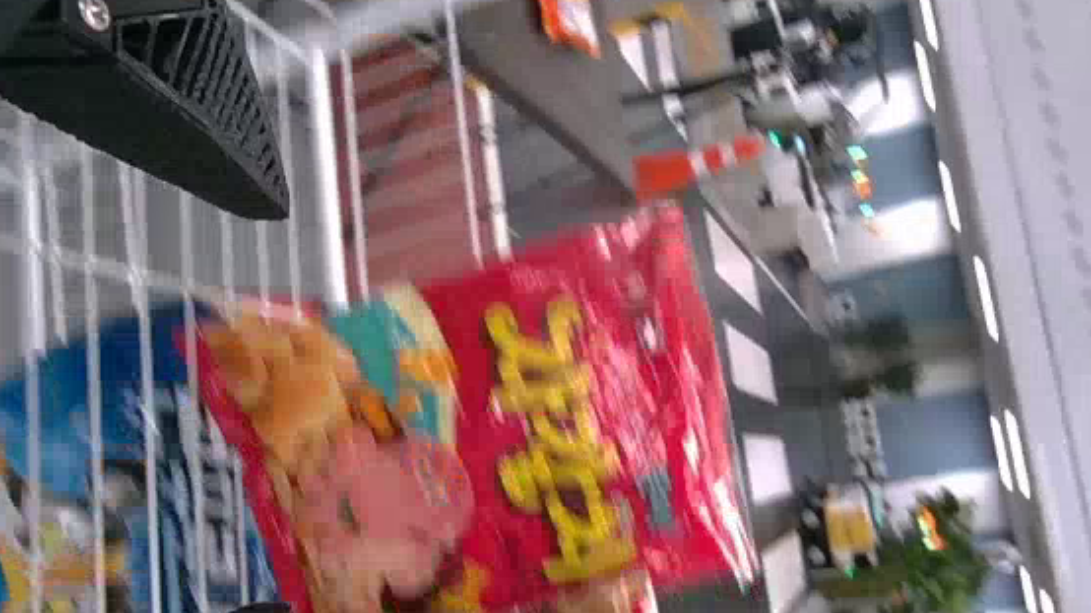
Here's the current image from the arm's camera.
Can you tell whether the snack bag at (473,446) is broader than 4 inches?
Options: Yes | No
Yes
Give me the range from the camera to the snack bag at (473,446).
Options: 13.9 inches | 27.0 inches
13.9 inches
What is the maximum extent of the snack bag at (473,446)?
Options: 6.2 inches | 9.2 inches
9.2 inches
